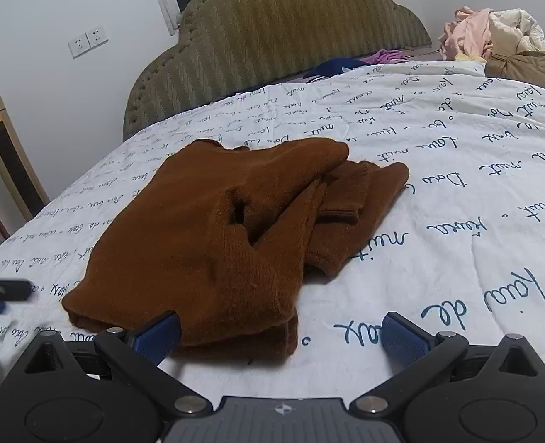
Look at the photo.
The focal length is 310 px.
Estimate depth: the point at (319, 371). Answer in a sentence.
The range from the camera to the point at (319, 371) is 13.2 cm.
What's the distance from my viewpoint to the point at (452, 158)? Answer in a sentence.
The point at (452, 158) sits 25.1 cm from the camera.
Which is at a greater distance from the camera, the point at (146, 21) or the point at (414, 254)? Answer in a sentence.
Comparing the point at (146, 21) with the point at (414, 254), the object at greater depth is the point at (146, 21).
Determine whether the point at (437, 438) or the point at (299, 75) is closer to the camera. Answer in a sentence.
Depth-wise, of the point at (437, 438) and the point at (299, 75), the nearer is the point at (437, 438).
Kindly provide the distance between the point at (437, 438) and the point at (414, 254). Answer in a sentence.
Taking depth into account, the point at (437, 438) and the point at (414, 254) are 14.9 cm apart.
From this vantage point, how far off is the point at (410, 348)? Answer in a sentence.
From the lens, the point at (410, 348) is about 9.7 cm away.
